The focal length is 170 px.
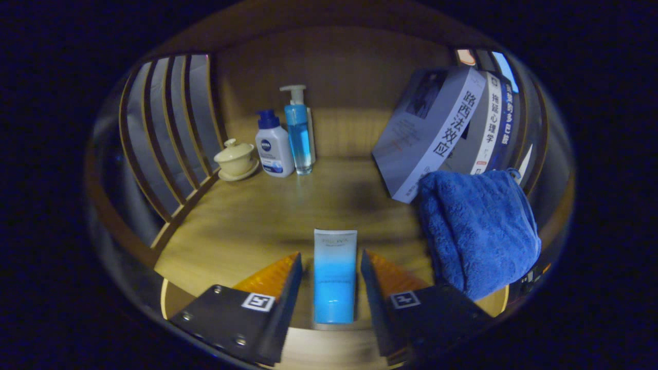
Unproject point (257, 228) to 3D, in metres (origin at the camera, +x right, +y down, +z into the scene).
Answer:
(-0.098, 0.054, 0.199)

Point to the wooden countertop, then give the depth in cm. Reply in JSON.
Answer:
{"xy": [257, 216], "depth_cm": 21.7}

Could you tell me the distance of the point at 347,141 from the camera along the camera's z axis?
0.341m

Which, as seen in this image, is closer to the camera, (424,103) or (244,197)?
(424,103)

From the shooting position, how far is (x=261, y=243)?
17.9 centimetres

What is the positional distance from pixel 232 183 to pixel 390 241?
30.1 cm

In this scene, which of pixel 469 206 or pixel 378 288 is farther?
pixel 469 206

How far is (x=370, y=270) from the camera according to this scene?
110mm

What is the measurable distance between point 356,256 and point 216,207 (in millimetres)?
232

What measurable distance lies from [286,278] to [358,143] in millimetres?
321

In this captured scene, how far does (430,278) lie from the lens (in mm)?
130

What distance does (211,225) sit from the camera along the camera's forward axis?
19.7 centimetres

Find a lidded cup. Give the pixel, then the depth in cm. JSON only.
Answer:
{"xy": [236, 158], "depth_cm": 25.8}

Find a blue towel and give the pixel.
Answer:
(477, 232)

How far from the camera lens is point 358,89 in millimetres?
261

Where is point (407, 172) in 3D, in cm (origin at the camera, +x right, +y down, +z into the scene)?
(9.8, -2.9, 20.5)

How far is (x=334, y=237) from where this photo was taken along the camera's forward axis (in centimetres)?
17.7

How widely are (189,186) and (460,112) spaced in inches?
17.24

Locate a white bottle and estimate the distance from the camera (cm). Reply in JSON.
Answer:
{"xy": [274, 148], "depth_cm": 25.6}

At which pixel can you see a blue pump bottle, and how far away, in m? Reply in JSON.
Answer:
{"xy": [299, 133], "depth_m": 0.253}

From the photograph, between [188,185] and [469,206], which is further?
[188,185]

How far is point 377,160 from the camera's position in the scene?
313mm
